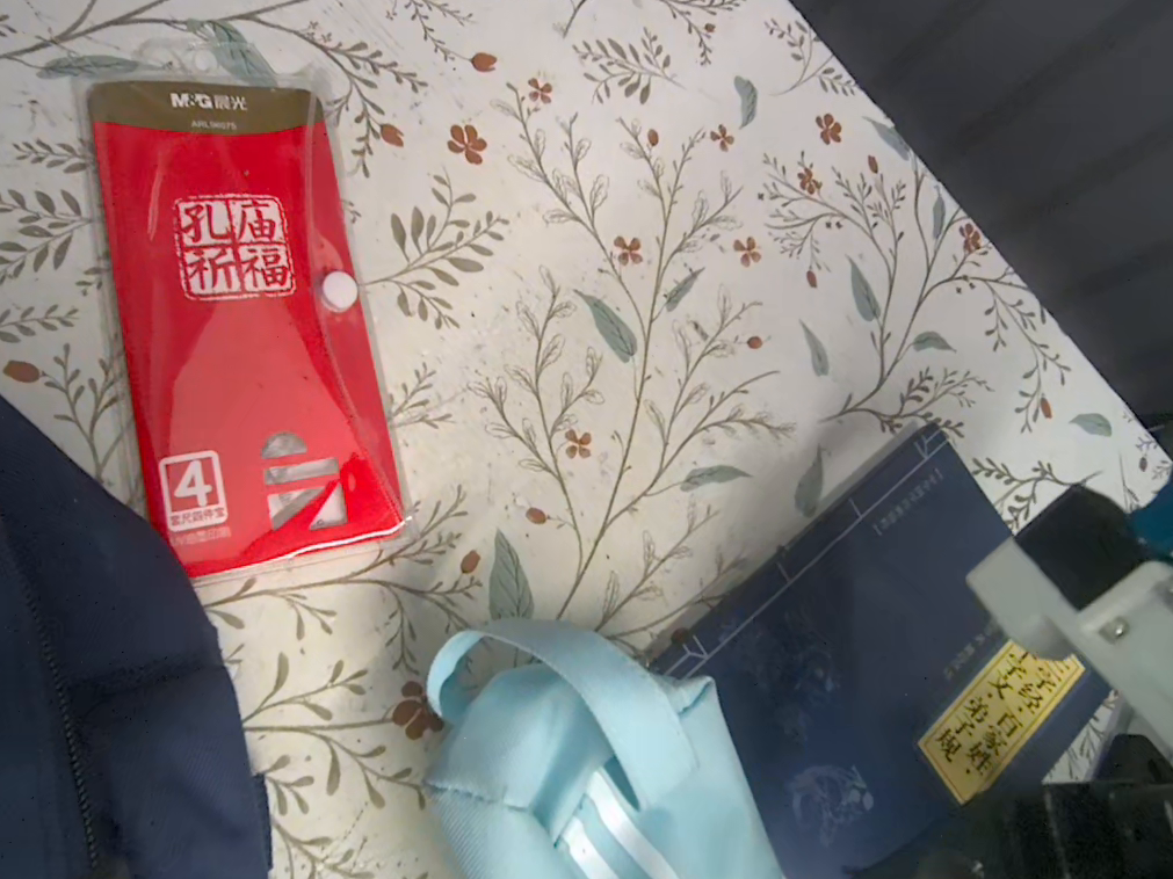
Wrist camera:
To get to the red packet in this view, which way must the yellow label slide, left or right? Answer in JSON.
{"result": "left"}
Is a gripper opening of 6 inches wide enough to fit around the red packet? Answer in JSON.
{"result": true}
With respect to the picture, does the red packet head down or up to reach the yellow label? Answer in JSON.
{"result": "down"}
